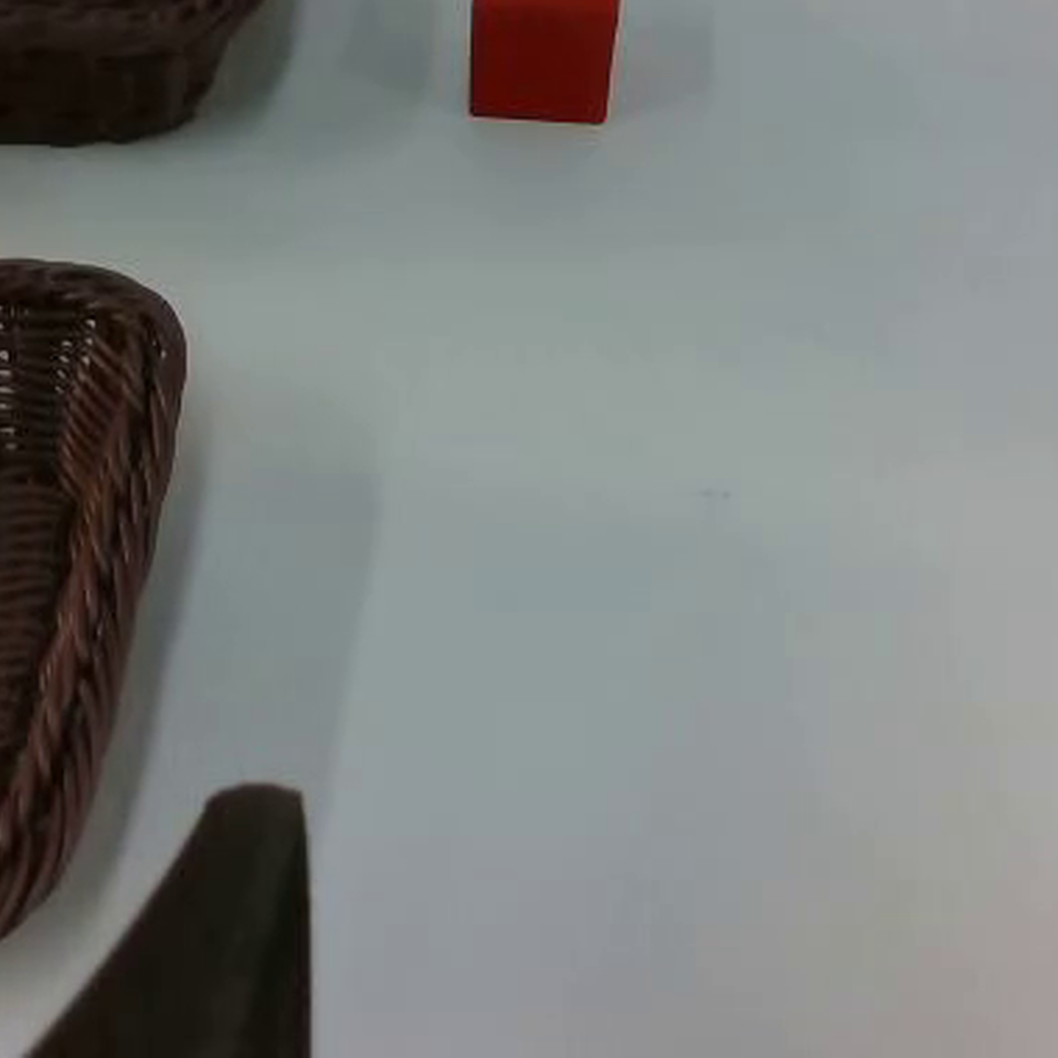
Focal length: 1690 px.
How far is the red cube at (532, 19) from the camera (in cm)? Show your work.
Actual size: about 4.9 cm
Opposite edges: (471, 16), (618, 24)
Size in pixels = sqrt((618 - 471)^2 + (24 - 16)^2) = 147 px
Distance from the camera = focal length * actual size / size in pixels = 1690 * 4.9 / 147 = 56.3 cm
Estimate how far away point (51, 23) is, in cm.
52.8
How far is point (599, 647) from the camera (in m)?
0.457
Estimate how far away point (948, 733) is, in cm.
43.8
